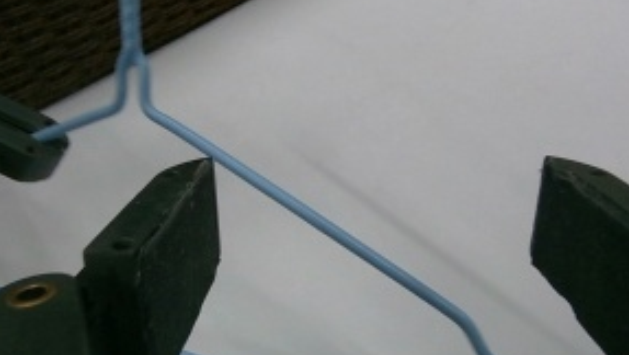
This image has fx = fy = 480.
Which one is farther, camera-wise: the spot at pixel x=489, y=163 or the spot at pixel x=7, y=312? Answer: spot at pixel x=489, y=163
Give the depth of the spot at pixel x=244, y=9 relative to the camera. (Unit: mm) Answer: 425
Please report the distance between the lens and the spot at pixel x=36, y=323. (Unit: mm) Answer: 61
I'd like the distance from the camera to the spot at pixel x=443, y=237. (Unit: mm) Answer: 237
